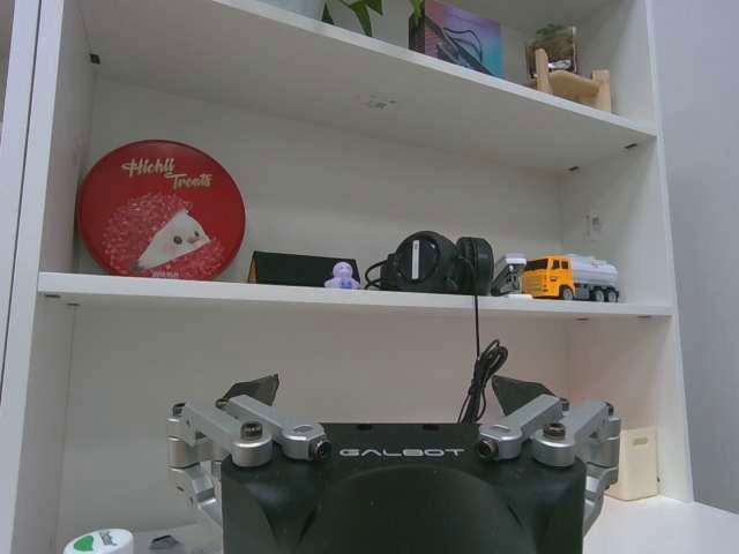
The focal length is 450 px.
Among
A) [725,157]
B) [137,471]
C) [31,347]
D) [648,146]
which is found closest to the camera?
[31,347]

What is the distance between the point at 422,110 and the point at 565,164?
1.404 feet

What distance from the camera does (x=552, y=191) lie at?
106.5 centimetres

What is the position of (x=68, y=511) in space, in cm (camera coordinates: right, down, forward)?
(-39.3, 31.0, 59.8)

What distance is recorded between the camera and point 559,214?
106.4 centimetres

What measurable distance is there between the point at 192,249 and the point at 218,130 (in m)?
0.230

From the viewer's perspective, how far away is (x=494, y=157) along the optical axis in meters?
0.968

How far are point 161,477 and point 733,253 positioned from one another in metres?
1.333

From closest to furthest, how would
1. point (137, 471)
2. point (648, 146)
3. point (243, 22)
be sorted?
point (243, 22)
point (137, 471)
point (648, 146)

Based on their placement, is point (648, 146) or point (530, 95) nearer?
point (530, 95)

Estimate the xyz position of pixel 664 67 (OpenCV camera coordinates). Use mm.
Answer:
(845, -597, 1256)

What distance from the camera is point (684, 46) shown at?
48.03 inches

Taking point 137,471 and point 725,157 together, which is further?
point 725,157

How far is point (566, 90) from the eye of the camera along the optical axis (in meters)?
0.890

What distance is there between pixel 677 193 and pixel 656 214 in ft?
1.537

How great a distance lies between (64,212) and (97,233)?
7.2 centimetres

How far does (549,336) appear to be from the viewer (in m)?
1.007

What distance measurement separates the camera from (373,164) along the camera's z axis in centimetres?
86.1

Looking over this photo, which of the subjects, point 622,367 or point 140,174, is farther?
point 622,367

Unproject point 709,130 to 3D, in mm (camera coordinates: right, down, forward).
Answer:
(896, -386, 1158)

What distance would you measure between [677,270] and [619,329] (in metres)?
0.444

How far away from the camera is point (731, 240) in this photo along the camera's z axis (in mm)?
1104

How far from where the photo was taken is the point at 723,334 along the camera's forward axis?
1107 millimetres
